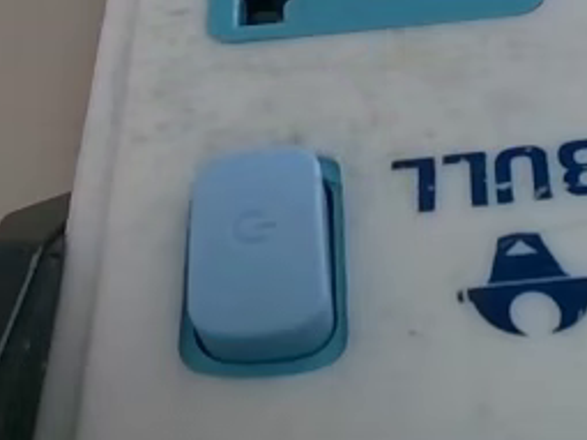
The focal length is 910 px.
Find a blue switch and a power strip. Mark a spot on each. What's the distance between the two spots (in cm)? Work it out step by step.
Blue switch: at (261, 293), depth ≈ 6.7 cm
Power strip: at (420, 319), depth ≈ 6.8 cm
Offset across the image ≈ 1.2 cm
Depth offset = 6.8 − 6.7 = 0.1 cm
Straight-line distance = √(offset across the image² + depth offset²) = √(1.2² + 0.1²) = 1.2 cm
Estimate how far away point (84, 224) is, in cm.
7.6
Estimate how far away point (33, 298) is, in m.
0.07
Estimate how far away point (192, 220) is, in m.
0.07
